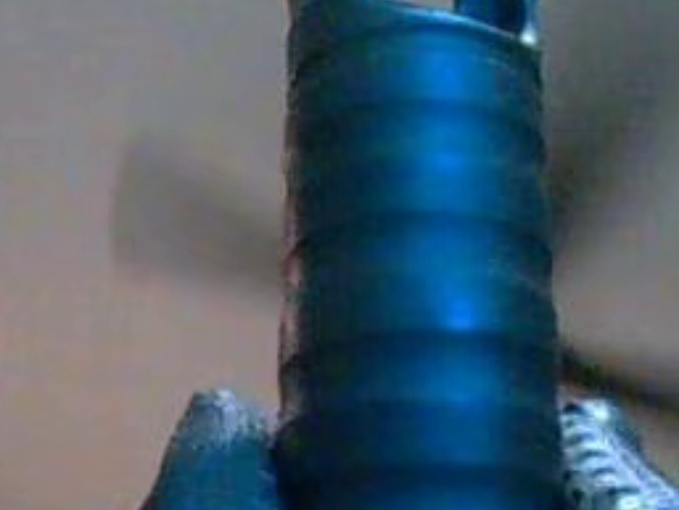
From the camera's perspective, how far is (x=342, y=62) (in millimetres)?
88

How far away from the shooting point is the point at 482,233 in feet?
0.273

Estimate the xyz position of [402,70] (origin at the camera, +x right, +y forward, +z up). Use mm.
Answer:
(5, 86, 14)

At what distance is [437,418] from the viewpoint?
7.6 centimetres

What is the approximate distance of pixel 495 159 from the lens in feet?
0.281

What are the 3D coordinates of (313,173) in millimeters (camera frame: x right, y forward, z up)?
(-2, 88, 7)

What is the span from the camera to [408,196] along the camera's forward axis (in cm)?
8.3

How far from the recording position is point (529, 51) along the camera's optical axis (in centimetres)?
9.2

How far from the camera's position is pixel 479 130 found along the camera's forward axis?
0.086 metres

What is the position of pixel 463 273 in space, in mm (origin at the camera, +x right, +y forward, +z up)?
(9, 81, -2)

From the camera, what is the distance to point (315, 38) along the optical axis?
0.295 ft

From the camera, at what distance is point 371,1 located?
0.290 ft
